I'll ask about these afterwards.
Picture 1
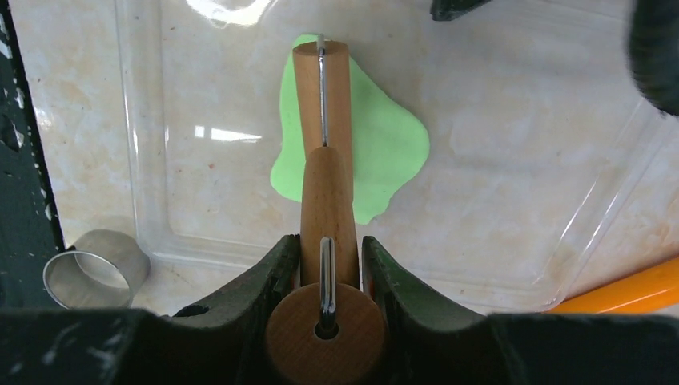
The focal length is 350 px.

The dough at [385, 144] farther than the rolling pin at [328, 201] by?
About 11.5 centimetres further away.
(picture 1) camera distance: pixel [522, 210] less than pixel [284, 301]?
no
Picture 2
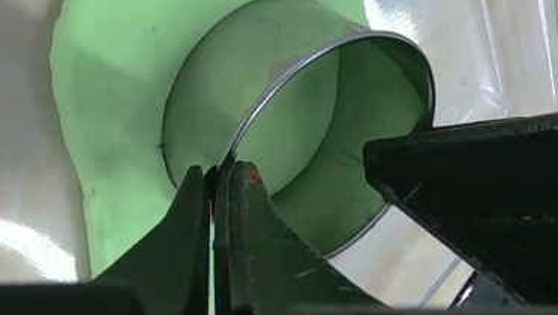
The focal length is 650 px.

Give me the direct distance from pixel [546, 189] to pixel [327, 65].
approx 6.8 centimetres
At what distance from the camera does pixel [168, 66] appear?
That's 15.9 centimetres.
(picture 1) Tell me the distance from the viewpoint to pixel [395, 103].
25.2 centimetres, roughly.
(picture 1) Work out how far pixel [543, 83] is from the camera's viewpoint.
Pixel [543, 83] sits about 24.8 centimetres away.
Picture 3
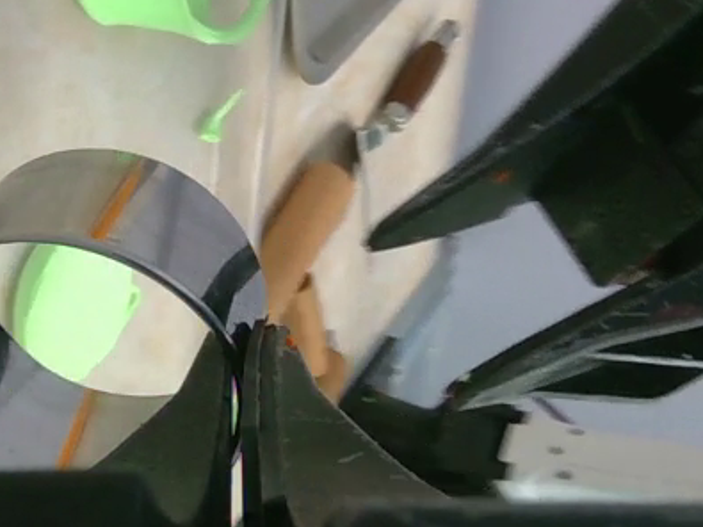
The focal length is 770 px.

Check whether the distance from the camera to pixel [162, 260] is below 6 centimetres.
no
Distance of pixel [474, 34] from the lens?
About 82.1 centimetres.
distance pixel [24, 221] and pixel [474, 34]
The distance is about 75.8 centimetres.
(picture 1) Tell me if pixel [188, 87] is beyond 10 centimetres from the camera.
yes
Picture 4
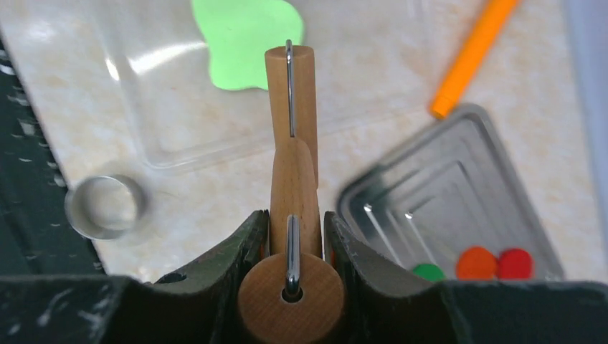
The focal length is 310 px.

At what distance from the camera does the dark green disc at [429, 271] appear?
Looks like 44.1 centimetres.
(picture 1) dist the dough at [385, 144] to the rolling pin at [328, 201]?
roughly 12.8 centimetres
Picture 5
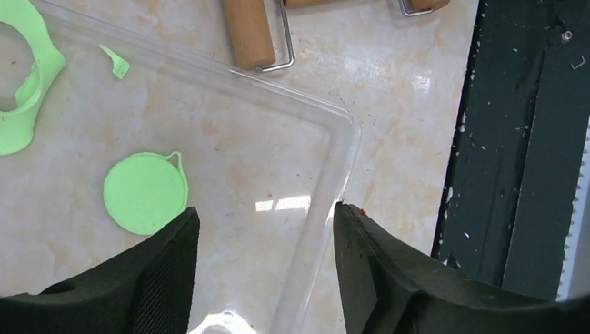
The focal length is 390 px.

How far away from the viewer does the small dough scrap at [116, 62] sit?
30.0 centimetres, roughly.
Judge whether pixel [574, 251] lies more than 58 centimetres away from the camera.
no
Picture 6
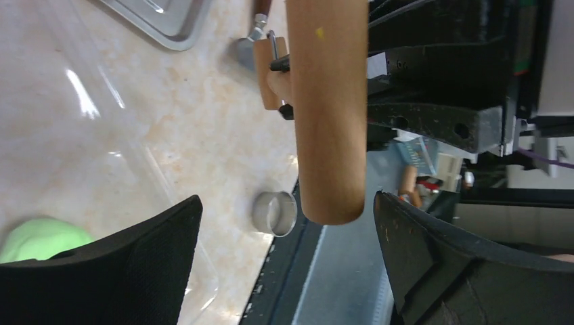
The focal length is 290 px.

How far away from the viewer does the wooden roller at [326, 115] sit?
Roughly 11.4 centimetres.
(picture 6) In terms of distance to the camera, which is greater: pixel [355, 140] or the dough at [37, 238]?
It would be the dough at [37, 238].
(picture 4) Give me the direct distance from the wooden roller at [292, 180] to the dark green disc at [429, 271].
Just about 37.6 centimetres.
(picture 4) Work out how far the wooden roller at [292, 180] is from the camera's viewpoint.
I'd estimate 14.2 centimetres.
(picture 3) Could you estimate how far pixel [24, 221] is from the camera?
Its depth is about 12.2 centimetres.
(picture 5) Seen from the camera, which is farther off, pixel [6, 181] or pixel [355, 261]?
Pixel [6, 181], I'd say.
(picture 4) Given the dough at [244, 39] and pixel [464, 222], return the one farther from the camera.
That's pixel [464, 222].
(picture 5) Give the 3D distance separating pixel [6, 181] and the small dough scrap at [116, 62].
Looks like 12.7 centimetres.
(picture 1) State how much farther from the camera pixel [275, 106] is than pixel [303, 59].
7.6 centimetres more distance.
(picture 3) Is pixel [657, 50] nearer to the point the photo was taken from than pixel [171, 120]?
yes
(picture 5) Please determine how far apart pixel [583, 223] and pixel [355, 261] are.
approx 34.8 centimetres
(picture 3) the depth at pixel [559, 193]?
26.0 centimetres.
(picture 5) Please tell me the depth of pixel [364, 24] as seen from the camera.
It's 33.7 centimetres away.
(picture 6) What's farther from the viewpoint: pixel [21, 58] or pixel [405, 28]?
Pixel [21, 58].
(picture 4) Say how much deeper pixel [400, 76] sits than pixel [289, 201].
Pixel [400, 76] is farther by 28.0 centimetres.
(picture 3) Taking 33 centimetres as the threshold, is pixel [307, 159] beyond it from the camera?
yes
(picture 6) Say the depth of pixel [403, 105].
I'd say 14.8 centimetres.
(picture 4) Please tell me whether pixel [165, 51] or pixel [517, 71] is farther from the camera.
It's pixel [517, 71].
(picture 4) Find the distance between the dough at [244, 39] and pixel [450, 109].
Straight line: 27.6 centimetres.
